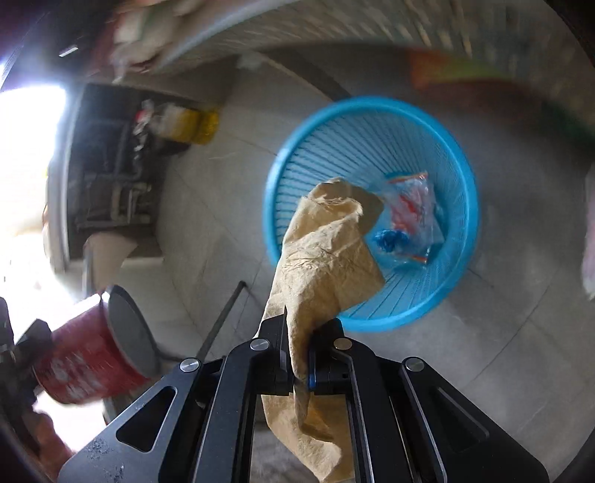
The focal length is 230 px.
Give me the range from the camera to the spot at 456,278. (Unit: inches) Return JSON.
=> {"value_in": 6.2}
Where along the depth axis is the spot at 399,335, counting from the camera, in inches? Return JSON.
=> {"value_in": 14.2}
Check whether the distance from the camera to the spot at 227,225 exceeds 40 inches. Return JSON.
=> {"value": false}
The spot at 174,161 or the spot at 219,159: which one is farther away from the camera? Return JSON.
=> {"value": "spot at 174,161"}
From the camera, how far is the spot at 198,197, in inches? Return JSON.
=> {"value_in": 32.8}
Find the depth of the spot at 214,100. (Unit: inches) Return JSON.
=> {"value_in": 29.7}
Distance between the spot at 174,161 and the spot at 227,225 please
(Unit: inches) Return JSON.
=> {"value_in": 28.4}
